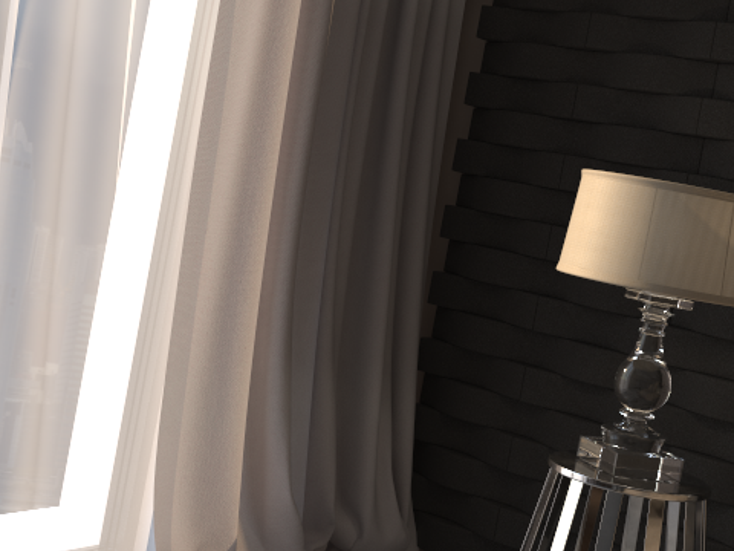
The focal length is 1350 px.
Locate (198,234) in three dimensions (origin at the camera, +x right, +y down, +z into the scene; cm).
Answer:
(-41, -10, 333)

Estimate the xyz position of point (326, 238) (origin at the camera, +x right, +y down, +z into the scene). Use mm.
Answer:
(-104, -100, 3601)

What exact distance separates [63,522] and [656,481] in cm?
136

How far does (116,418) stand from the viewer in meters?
3.29

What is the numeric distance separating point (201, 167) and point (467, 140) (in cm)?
95

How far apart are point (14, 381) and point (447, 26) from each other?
1.69 m

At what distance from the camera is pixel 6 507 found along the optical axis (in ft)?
9.93

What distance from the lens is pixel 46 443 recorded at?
3127 mm

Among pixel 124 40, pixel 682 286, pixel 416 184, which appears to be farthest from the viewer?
pixel 416 184

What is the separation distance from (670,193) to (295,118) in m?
1.11

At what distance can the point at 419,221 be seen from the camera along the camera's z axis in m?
3.92

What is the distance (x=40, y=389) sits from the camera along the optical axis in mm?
3027

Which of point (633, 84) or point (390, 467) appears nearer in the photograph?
point (633, 84)

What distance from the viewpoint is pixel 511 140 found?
3.81m

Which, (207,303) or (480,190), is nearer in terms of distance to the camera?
(207,303)

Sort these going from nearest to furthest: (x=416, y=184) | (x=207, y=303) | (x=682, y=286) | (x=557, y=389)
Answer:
(x=682, y=286) < (x=207, y=303) < (x=557, y=389) < (x=416, y=184)

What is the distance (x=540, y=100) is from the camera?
3789mm

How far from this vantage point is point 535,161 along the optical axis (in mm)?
3776

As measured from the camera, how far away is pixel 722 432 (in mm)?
3333

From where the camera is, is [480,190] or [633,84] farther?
[480,190]

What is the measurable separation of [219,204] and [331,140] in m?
0.39

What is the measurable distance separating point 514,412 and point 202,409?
898 millimetres

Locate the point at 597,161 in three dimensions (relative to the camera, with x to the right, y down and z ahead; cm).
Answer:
(63, -31, 363)
